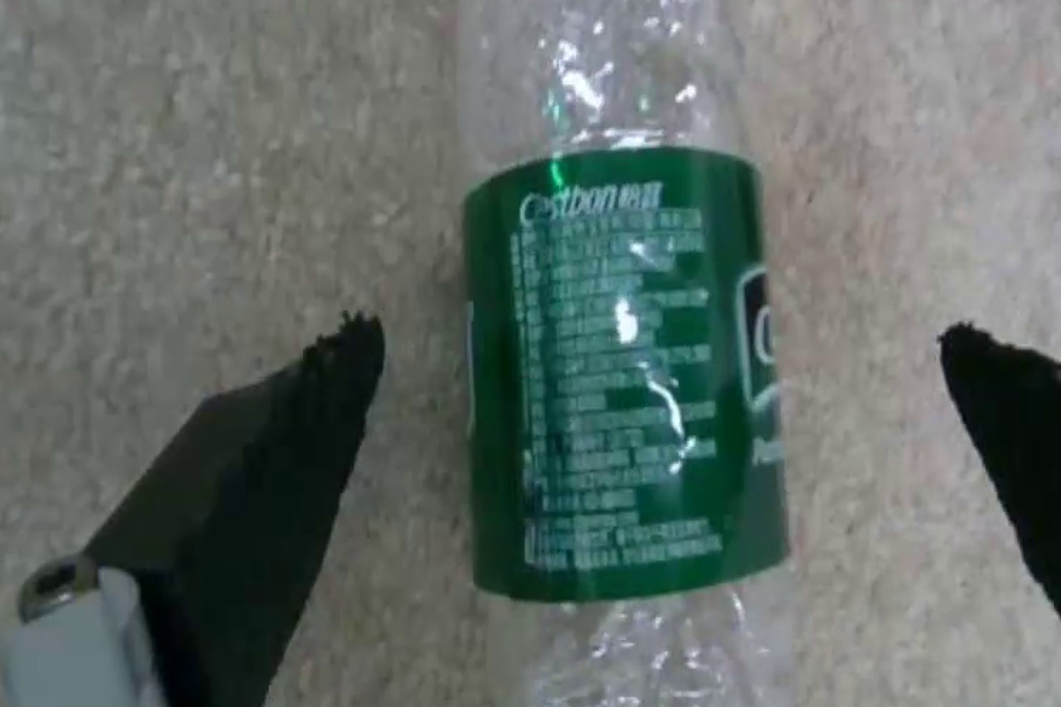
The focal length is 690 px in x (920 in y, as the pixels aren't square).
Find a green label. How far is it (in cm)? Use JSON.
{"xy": [622, 367], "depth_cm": 11.3}
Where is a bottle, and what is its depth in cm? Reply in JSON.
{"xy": [632, 541], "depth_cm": 11.0}
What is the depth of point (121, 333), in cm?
13.1
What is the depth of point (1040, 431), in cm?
10.3
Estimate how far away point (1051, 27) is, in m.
0.28
